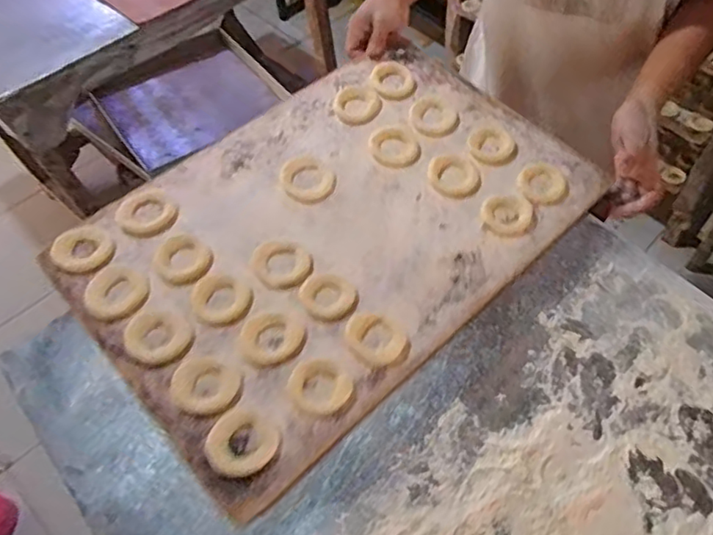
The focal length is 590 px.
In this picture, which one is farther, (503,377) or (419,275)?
(419,275)

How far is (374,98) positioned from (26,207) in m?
1.65

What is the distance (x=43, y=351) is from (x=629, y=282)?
2.182 feet

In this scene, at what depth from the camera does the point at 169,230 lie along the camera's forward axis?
753 millimetres

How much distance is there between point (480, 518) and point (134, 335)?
16.37 inches

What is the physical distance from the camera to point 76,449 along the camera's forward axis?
2.047 feet

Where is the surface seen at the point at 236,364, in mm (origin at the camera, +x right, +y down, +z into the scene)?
(-126, 104, 650)

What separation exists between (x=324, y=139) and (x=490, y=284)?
314 millimetres

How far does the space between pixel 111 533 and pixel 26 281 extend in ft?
5.24

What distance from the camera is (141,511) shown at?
585 mm

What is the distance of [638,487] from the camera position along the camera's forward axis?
541 millimetres

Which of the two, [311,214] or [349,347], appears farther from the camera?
[311,214]

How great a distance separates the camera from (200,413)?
2.052ft

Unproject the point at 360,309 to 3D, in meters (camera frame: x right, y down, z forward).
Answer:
(0.008, 0.047, 0.671)

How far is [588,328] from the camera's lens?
0.63 meters

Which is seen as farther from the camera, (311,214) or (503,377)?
(311,214)

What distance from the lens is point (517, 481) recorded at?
21.55 inches

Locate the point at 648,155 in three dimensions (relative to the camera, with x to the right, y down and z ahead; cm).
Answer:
(37.1, -14.2, 70.1)

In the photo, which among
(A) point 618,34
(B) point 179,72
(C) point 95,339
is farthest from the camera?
(B) point 179,72

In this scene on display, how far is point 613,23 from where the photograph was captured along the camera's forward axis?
2.588 feet

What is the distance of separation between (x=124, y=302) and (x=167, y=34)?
92.8cm

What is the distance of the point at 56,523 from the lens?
59.53 inches

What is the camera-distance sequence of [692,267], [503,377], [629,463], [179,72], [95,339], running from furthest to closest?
[179,72]
[692,267]
[95,339]
[503,377]
[629,463]
